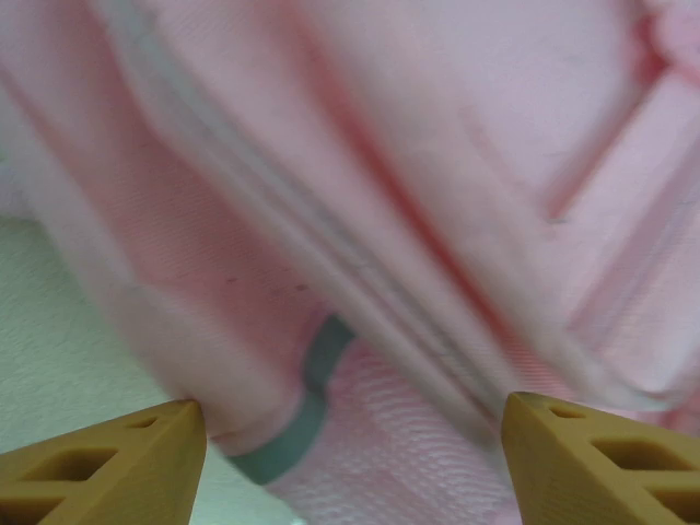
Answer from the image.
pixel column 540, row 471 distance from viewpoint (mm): 77
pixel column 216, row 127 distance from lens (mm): 79
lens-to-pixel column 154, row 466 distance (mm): 74
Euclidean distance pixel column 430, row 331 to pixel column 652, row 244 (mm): 68
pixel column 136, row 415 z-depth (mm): 83
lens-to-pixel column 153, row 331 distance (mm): 86
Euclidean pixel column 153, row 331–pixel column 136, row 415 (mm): 16
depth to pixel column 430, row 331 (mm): 96
